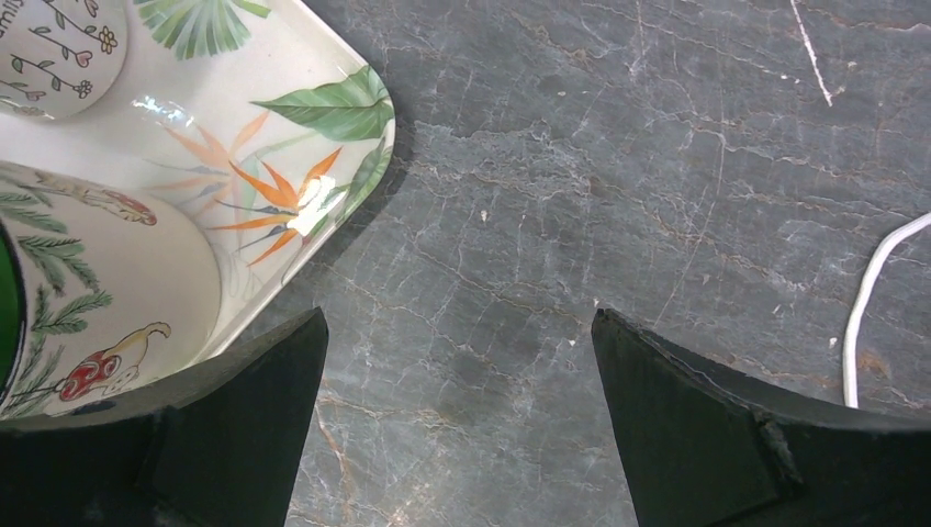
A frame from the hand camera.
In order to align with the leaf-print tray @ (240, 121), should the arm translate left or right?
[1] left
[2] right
1
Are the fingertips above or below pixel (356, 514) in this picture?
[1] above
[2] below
1
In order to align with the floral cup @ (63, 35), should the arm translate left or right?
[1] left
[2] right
1
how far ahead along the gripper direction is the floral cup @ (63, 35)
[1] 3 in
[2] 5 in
2
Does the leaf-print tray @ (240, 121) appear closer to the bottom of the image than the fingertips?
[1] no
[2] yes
1
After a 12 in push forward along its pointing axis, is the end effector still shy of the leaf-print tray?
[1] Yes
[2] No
2
